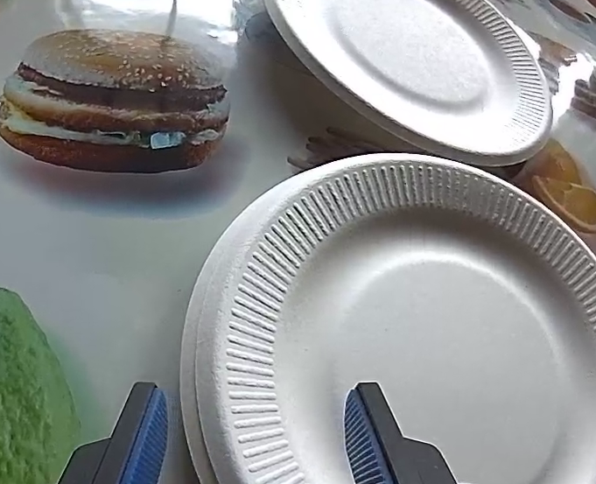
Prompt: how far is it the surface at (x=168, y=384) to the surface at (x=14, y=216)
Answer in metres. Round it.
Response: 0.08m

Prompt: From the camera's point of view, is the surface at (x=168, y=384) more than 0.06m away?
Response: yep

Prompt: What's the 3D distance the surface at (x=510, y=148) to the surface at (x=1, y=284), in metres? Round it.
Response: 0.22m

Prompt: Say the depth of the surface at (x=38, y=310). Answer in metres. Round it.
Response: 0.15m

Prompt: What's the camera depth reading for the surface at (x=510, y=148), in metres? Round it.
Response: 0.24m

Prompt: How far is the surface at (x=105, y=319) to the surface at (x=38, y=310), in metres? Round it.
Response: 0.02m

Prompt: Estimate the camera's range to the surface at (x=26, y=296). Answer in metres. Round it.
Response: 0.15m

